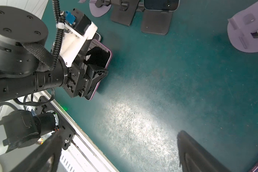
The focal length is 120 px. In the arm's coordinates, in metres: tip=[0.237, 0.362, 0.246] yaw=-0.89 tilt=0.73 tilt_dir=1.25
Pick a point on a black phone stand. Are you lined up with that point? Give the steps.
Black phone stand: at (156, 23)
Spot straight below the gripper: (159, 101)
Offset right in the image ≈ 0.004 m
Offset up in the image ≈ 0.181 m
Image right, in the arm's axes = (cos(yaw), sin(yaw)) = (cos(-0.89), sin(-0.89)) = (0.629, -0.777)
Image up, in the arm's axes = (-sin(yaw), cos(yaw)) = (0.777, 0.629)
Move = offset right × image right + offset up × image up = 0.004 × (0.629, -0.777) + 0.181 × (0.777, 0.629) = (0.143, 0.111) m
New position = tip + move = (0.237, 0.362) + (0.143, 0.111) = (0.380, 0.473) m
Distance to move = √(0.143² + 0.111²) = 0.181 m
Lined up (within 0.02 m)? 0.181 ≥ 0.02, so no
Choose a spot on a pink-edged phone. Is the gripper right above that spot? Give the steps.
Pink-edged phone: at (99, 57)
Spot straight below the gripper: (159, 101)
Offset right in the image ≈ -0.132 m
Offset up in the image ≈ 0.103 m
Image right, in the arm's axes = (cos(yaw), sin(yaw)) = (cos(-0.89), sin(-0.89)) = (0.629, -0.777)
Image up, in the arm's axes = (-sin(yaw), cos(yaw)) = (0.777, 0.629)
Move = offset right × image right + offset up × image up = -0.132 × (0.629, -0.777) + 0.103 × (0.777, 0.629) = (-0.003, 0.167) m
New position = tip + move = (0.237, 0.362) + (-0.003, 0.167) = (0.234, 0.529) m
Distance to move = √((-0.003)² + 0.167²) = 0.167 m
Lined up (within 0.02 m)? 0.167 ≥ 0.02, so no
